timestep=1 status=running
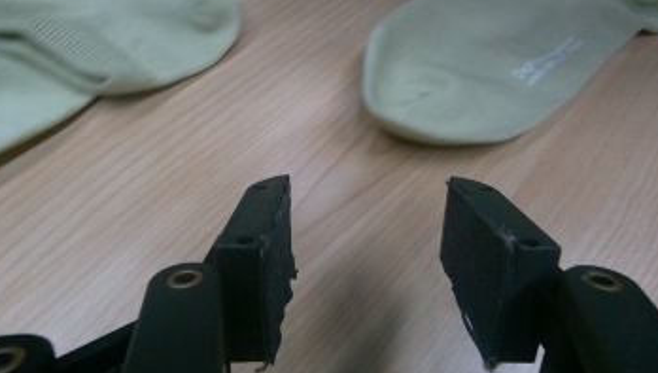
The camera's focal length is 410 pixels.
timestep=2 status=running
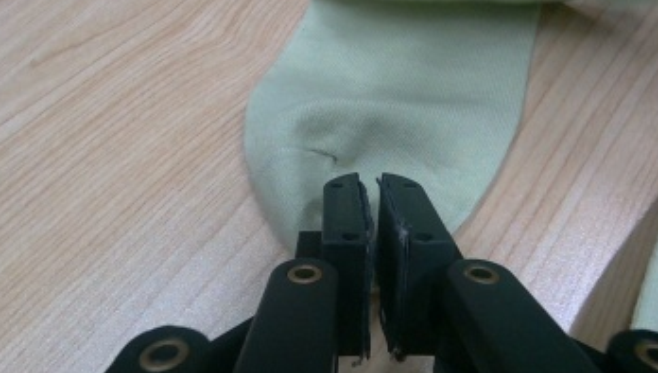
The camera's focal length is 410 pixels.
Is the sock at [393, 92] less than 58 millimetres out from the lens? no
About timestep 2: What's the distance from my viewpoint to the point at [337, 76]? about 125 millimetres
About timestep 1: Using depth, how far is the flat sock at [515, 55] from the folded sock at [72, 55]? about 174 millimetres
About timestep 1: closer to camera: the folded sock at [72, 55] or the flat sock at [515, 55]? the folded sock
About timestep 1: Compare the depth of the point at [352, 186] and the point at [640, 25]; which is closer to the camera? the point at [352, 186]
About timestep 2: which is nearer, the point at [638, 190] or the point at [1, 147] the point at [638, 190]
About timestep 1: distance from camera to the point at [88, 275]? about 120 millimetres
